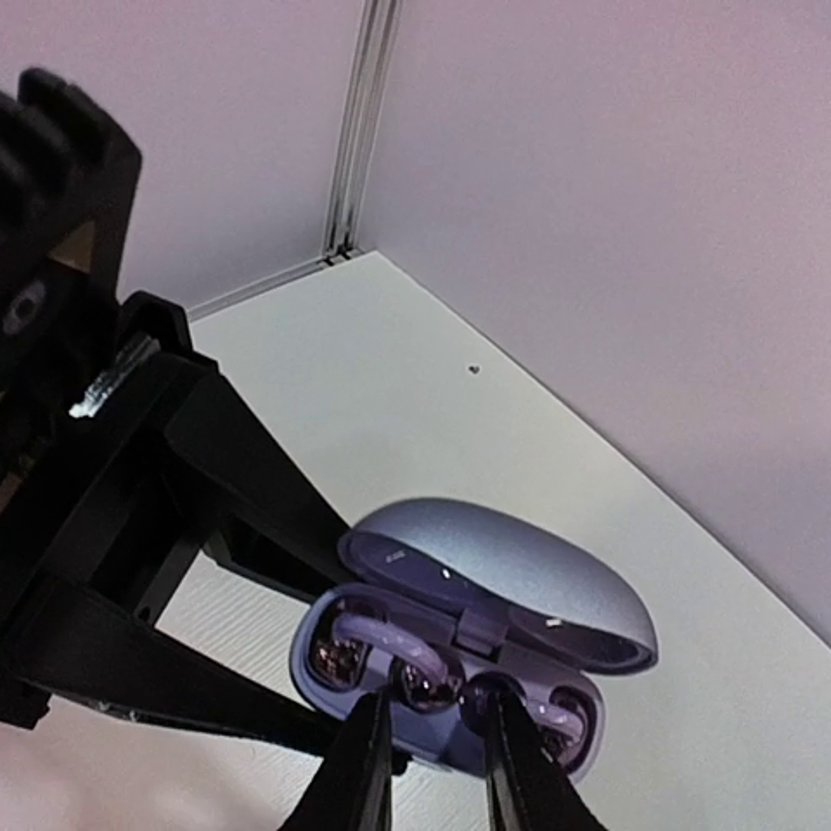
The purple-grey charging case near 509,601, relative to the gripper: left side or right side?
right
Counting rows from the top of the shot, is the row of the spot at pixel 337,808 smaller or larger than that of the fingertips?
Larger
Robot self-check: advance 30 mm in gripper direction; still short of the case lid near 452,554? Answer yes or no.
No
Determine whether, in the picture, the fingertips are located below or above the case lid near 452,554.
Below
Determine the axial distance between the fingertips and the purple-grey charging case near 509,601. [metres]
0.009
